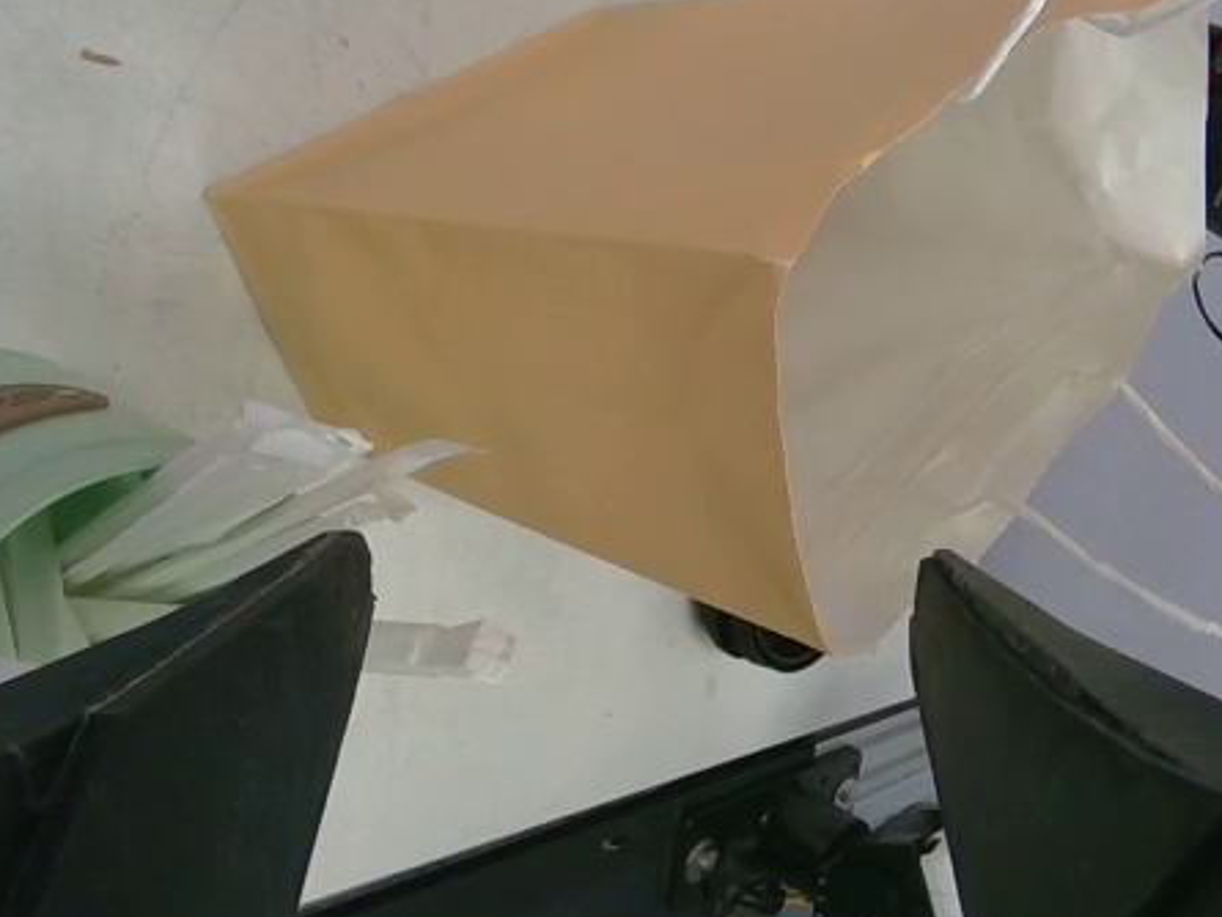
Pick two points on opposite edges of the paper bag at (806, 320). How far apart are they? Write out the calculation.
Real size ≈ 31.9 cm
Opposite edges: (293, 374), (1178, 282)
Apparent size = √((1178 − 293)² + (374 − 282)²) = 890 px
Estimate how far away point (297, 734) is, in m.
0.122
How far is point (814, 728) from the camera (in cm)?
77.7
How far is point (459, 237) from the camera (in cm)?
28.2
